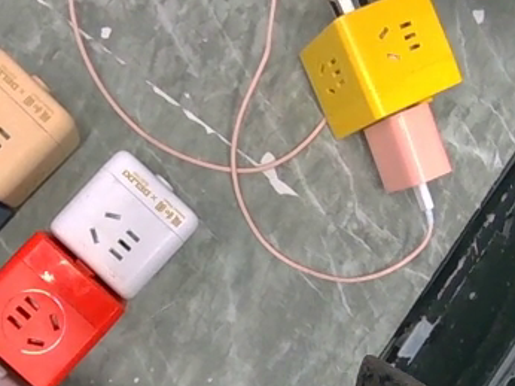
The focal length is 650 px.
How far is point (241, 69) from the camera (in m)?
0.397
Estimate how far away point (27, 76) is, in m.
0.321
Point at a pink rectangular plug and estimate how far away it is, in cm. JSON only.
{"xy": [402, 137], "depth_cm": 36.0}
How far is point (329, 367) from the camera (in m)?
0.403
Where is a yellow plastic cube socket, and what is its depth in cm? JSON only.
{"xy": [381, 63], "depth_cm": 34.4}
